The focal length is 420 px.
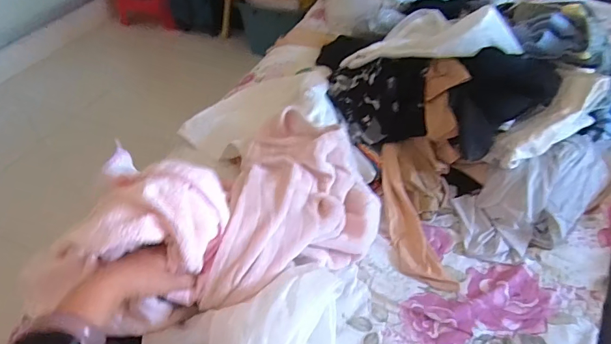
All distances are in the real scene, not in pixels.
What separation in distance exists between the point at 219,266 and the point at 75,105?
1891 mm

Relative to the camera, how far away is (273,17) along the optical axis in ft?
6.168

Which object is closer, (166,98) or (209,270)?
(209,270)

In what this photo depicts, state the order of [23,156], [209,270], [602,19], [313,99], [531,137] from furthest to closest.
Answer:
1. [23,156]
2. [602,19]
3. [313,99]
4. [531,137]
5. [209,270]

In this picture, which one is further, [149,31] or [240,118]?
[149,31]

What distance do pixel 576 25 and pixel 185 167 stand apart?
682 mm

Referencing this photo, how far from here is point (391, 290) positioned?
62.0cm

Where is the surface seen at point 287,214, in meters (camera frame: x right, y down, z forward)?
(-0.026, 0.061, 0.596)

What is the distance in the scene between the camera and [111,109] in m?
2.152

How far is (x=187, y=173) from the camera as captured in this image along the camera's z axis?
0.540 metres

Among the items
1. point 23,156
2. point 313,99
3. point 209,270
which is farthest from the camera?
point 23,156

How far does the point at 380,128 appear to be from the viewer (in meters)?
0.780

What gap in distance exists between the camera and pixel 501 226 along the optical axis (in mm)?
681

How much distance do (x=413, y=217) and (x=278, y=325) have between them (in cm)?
32.2

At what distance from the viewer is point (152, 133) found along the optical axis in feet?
7.416

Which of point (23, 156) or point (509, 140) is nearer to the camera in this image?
point (509, 140)

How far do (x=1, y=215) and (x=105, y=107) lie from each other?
68.2 cm

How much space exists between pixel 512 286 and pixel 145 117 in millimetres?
2041

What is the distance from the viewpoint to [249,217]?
561 millimetres

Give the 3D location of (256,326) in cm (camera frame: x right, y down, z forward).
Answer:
(-5.5, 17.3, 46.7)

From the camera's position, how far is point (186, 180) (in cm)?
53.6

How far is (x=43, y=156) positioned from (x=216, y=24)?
102.3cm

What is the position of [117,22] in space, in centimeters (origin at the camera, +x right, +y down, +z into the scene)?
(-94.5, -75.2, 209.9)
